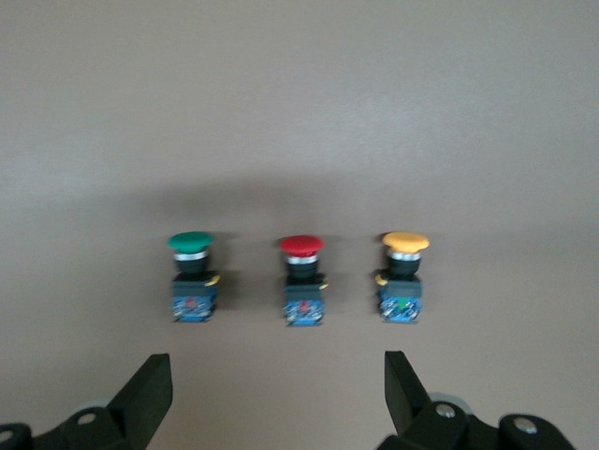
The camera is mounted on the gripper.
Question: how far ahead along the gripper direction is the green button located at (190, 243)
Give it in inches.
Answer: 6.3 in

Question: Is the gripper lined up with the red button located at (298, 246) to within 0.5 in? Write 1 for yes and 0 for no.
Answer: 0

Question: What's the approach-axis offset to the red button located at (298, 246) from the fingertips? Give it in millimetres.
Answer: 161 mm

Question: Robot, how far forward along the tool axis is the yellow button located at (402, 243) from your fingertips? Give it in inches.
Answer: 6.2 in

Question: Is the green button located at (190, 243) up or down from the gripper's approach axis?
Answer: Up

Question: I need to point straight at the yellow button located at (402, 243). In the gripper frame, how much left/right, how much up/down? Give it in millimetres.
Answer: Right: 101 mm / up: 27 mm

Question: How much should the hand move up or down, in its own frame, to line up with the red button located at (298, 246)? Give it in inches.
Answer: Up: 0.9 in

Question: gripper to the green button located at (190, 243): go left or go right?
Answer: Left

